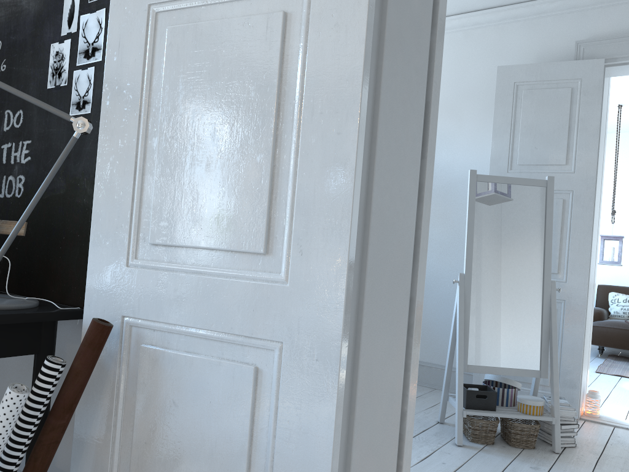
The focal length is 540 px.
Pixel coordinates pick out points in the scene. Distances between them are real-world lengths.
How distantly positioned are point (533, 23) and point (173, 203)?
141 inches

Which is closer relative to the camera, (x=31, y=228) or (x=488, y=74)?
(x=31, y=228)

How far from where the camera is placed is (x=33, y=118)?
1.70m

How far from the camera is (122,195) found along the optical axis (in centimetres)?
126

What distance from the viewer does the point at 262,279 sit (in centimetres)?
109

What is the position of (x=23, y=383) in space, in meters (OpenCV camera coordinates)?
(-0.94, 0.44, 1.76)

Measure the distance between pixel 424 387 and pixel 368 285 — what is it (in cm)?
326

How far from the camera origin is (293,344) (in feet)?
3.46

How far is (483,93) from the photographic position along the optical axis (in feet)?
13.3

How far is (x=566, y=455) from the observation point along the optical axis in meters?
2.83

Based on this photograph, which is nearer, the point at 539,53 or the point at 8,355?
the point at 8,355

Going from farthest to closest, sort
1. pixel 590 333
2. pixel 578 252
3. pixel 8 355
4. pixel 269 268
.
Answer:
1. pixel 590 333
2. pixel 578 252
3. pixel 8 355
4. pixel 269 268

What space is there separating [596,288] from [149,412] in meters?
7.16

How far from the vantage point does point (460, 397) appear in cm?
290

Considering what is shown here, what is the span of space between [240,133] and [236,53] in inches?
6.8

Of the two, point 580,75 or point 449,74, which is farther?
point 449,74

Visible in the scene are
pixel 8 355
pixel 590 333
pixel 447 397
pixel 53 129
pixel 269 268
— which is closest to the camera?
pixel 269 268

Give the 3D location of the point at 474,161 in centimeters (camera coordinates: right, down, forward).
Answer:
(119, -63, 405)

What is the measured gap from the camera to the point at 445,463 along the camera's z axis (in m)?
2.59

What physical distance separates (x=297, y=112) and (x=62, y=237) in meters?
0.89

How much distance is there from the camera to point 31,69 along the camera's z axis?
1.73 meters

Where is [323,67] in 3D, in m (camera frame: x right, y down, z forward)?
(0.02, -0.35, 1.05)

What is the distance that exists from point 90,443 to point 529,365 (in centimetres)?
245
